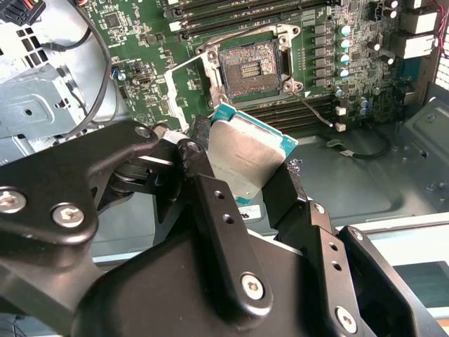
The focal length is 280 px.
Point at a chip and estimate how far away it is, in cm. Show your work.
Location: (250, 69)
Opposite edges: (223, 73), (278, 64)
Apparent size = √((278 − 223)² + (73 − 64)²) = 56 px
Actual size ≈ 5.6 cm
Distance from the camera = focal length × actual size / apparent size = 280 × 5.6 / 56 = 28.0 cm
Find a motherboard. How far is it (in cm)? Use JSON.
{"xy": [259, 56], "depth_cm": 27.7}
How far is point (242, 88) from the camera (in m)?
0.296
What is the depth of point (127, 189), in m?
0.107
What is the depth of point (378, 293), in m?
0.090
